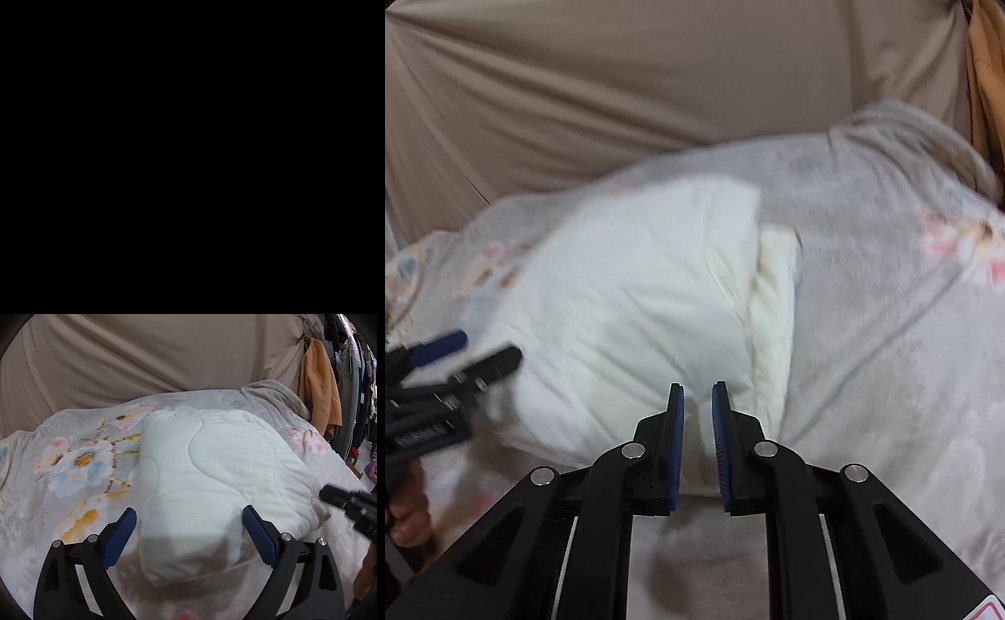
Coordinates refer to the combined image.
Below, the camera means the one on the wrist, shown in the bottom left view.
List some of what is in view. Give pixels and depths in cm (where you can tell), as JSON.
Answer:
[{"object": "floral grey blanket", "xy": [78, 464], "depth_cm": 30.8}, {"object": "beige curtain", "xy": [146, 356], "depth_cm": 40.1}, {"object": "orange garment", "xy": [320, 385]}]

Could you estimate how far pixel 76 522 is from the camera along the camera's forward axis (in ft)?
0.630

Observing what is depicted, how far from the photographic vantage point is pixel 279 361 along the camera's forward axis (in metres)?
0.455

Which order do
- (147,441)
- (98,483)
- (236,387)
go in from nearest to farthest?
1. (147,441)
2. (98,483)
3. (236,387)

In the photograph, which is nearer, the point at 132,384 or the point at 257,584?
the point at 257,584

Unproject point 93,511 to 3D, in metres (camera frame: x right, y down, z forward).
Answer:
(-0.174, 0.079, 0.215)

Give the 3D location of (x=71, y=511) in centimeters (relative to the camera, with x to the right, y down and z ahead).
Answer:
(-23.2, 8.5, 20.9)

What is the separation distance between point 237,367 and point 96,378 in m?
0.597

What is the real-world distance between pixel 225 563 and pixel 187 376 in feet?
2.044

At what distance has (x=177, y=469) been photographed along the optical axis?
0.486 feet

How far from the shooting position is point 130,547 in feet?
0.577

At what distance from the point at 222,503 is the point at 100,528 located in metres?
0.200

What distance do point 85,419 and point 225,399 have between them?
579mm

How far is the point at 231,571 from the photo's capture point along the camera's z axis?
0.141m

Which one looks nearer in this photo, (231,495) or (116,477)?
(231,495)

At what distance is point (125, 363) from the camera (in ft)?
1.297

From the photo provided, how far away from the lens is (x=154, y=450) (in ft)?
0.589

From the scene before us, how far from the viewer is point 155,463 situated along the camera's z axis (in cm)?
16.2
